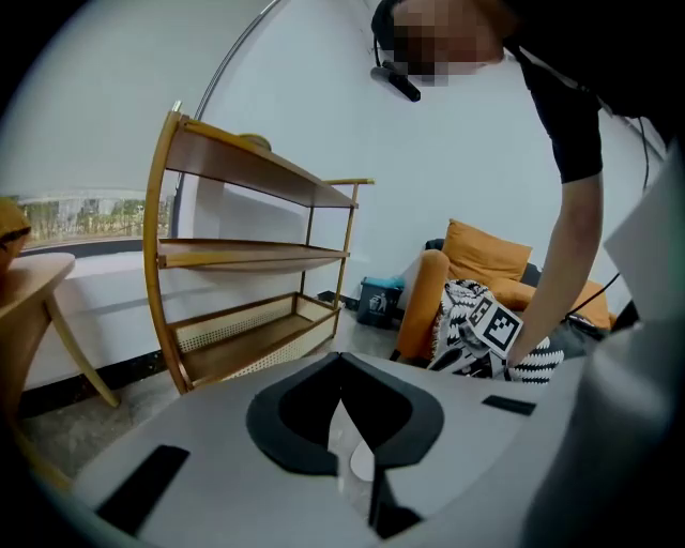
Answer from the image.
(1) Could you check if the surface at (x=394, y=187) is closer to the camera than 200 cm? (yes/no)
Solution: yes
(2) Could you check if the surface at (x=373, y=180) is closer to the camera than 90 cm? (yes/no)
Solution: yes
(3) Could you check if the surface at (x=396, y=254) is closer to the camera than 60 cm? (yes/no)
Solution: no
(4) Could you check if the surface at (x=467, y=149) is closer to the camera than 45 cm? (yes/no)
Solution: no
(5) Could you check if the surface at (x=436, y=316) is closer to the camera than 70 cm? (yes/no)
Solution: yes
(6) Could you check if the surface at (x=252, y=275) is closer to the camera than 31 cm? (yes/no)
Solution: no
